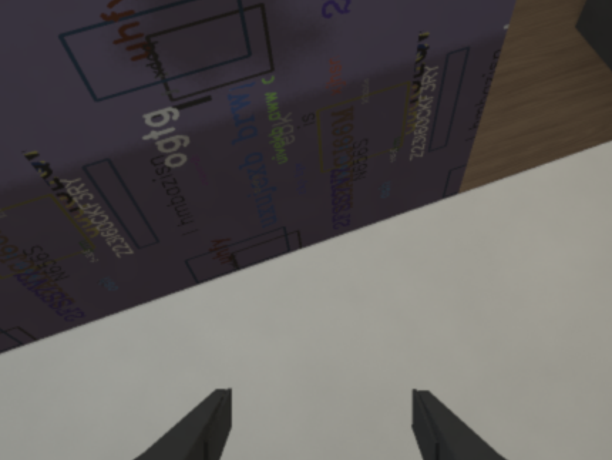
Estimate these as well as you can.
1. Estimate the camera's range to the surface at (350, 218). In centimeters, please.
81.9 centimeters.
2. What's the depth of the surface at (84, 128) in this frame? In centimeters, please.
51.6 centimeters.
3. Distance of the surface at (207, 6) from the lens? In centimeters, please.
45.4 centimeters.
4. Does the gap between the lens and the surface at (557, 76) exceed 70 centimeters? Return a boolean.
True
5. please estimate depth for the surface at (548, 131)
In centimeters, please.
136.6 centimeters.
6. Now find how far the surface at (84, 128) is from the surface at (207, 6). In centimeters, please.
15.6 centimeters.
